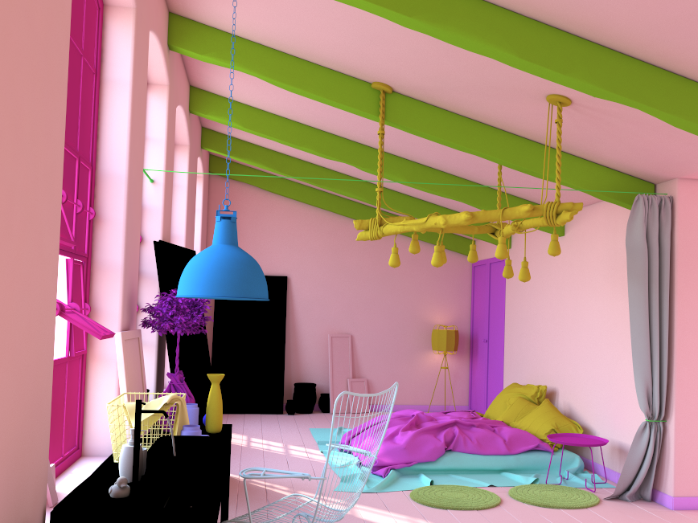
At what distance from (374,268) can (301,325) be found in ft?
5.06

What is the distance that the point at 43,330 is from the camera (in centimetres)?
281

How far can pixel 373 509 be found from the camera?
588cm

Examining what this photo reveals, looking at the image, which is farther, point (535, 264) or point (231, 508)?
point (535, 264)

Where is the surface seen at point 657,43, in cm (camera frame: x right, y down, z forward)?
(184, -130, 423)

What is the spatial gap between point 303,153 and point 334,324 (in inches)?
132

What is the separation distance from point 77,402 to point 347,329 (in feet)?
25.4

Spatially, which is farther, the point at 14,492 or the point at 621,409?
the point at 621,409

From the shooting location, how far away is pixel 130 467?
133 inches

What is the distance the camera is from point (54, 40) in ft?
9.29

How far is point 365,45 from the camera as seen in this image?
5565 millimetres

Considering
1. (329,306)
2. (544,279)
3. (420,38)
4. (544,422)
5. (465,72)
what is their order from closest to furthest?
(420,38), (465,72), (544,422), (544,279), (329,306)

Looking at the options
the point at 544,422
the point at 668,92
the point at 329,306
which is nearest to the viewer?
the point at 668,92

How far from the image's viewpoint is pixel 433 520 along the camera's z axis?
18.4 ft

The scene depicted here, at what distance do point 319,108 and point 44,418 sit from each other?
523cm

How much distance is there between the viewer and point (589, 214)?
26.1 ft

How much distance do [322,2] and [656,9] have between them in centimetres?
225

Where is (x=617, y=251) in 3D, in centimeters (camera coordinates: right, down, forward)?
(278, -10, 730)

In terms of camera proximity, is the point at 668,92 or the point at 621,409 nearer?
the point at 668,92

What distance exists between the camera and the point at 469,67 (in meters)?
5.37

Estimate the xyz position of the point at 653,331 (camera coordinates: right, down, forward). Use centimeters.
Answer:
(271, 62, 625)

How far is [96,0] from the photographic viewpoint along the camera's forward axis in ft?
14.6

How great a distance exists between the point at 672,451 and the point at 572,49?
148 inches
